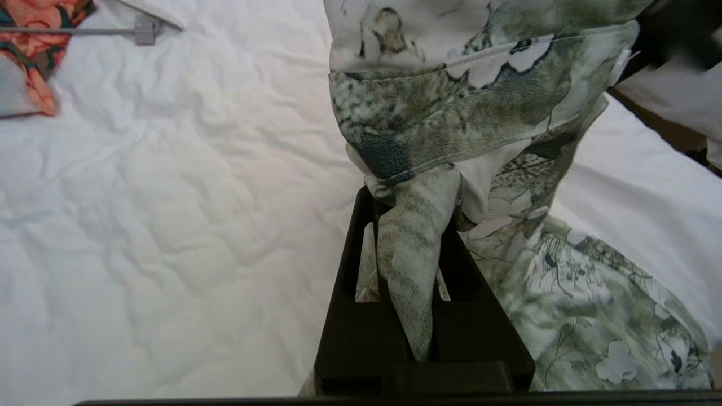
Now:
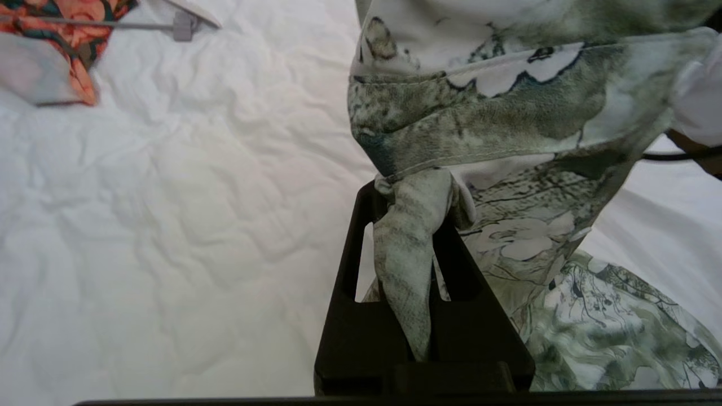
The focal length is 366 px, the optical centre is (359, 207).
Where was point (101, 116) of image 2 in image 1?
[63, 126]
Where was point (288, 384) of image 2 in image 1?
[270, 387]
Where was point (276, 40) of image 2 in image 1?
[242, 40]
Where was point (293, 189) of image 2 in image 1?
[264, 190]
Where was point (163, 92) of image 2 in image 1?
[127, 99]
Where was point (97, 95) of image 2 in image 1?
[58, 105]
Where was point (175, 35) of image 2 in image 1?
[137, 39]
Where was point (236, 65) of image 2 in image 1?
[201, 67]
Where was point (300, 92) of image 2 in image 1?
[269, 91]
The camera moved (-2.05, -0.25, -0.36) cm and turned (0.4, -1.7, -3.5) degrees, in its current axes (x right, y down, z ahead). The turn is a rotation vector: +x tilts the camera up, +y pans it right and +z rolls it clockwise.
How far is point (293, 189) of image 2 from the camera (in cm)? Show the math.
Same point in image 1: (264, 190)
Lens distortion: small
Without the rotation = (264, 190) rotated by (-0.4, 1.7, 3.5) degrees = (277, 187)
Shift in x = 277 − 293 = -16 px
Pixels from centre = 277 − 359 = -82 px
Depth = (focal length × move right − pixels from centre × move ahead) / shift = (366 × (-2.05) − (-82) × (-0.36)) / (-16) = (-750.3 − 29.52) / (-16) = -779.82 / (-16) = 48.7 cm
